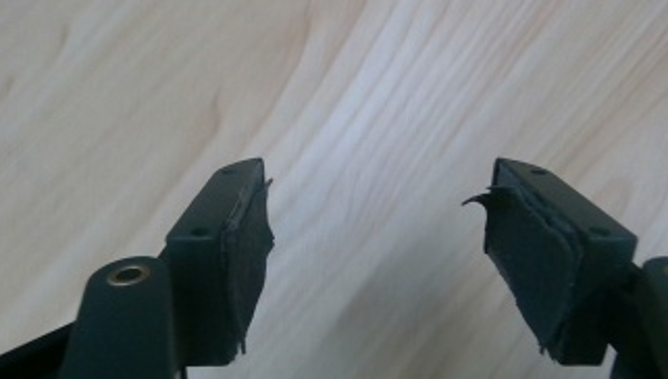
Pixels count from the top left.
### Which has the larger depth value, the point at x=361, y=221 or the point at x=127, y=92?
The point at x=127, y=92

### What is the range offset of the point at x=229, y=90 behind the point at x=313, y=311? A rough figure will do.
0.04 m

### Compute the depth of the point at x=417, y=78 in camera coordinates. A rough figure will do.
0.16 m

### How much larger is the depth of the point at x=9, y=288 than that of the point at x=204, y=355? A rough figure will do.
0.08 m

### How far apart are the point at x=313, y=311 and the point at x=361, y=221 in real space, point to point? A rough figure will do.
0.03 m

